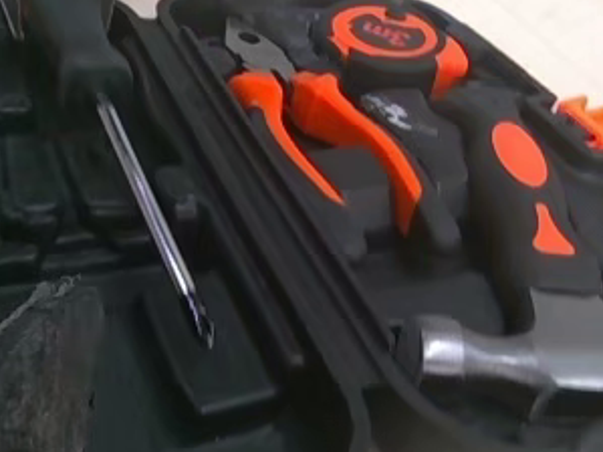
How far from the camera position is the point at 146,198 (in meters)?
0.22

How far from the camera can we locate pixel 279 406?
0.19 metres

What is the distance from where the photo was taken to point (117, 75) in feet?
0.82

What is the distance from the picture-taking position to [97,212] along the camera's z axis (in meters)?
0.22

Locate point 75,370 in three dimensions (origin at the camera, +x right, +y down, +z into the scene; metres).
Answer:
(-0.025, 0.016, 0.089)

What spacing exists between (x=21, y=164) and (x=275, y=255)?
83 millimetres

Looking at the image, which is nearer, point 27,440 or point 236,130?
point 27,440

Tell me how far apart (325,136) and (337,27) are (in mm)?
65

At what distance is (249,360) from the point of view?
193mm

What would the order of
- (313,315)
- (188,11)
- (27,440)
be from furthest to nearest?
(188,11) > (313,315) > (27,440)

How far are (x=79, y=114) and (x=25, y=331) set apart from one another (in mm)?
189

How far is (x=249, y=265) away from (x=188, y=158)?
4.9 cm

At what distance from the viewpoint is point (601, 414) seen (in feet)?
0.64

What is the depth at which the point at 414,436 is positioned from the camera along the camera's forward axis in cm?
17.9

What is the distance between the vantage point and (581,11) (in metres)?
0.49

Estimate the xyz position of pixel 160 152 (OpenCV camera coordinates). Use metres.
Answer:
(-0.044, -0.023, 0.250)

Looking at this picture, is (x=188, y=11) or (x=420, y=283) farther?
(x=188, y=11)

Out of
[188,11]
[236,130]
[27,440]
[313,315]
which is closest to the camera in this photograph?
[27,440]

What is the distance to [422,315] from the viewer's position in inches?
7.96

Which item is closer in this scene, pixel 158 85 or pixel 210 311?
pixel 210 311

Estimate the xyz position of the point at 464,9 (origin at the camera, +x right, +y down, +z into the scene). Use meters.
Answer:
(0.095, -0.126, 0.455)

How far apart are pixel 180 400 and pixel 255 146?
0.301 feet

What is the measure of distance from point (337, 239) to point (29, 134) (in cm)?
10.4
